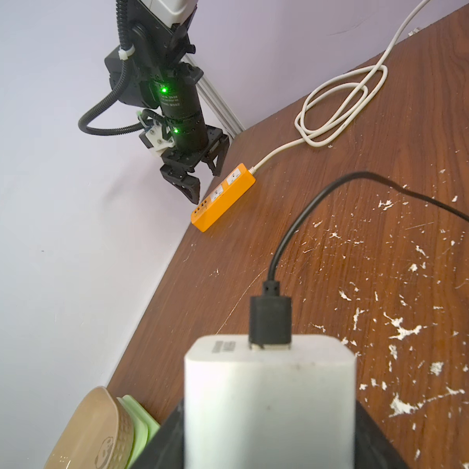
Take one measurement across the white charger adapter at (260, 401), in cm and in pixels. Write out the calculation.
Physical span ≈ 4.3 cm
Edges: (185, 401), (355, 401)
Span in the image = 355 - 185 = 170 px
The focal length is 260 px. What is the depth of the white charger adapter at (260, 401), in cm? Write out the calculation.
Depth = focal length · physical span / span in the image = 260 · 4.3 / 170 = 6.6 cm
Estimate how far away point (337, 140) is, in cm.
43.9
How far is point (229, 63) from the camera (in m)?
0.643
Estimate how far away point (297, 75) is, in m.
0.607
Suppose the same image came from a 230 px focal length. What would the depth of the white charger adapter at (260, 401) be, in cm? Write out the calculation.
Depth = focal length · physical span / span in the image = 230 · 4.3 / 170 = 5.8 cm
